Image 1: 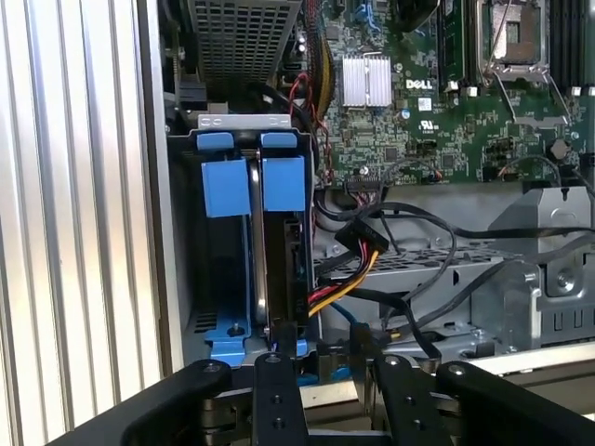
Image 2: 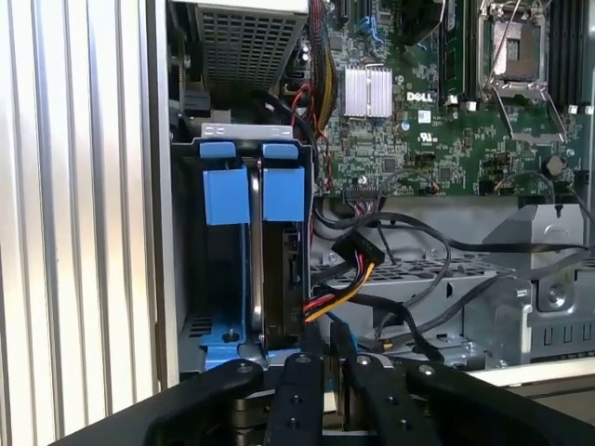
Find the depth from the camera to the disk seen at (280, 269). 19.2 cm
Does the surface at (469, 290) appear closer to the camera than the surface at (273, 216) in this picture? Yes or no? no
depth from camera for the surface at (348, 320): 25.4 cm
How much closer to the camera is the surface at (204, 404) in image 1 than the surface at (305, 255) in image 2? 9.3 cm
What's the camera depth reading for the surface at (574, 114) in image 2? 37.8 cm
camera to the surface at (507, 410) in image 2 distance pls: 8.7 cm
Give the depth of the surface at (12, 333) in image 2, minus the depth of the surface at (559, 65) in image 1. -5.9 cm
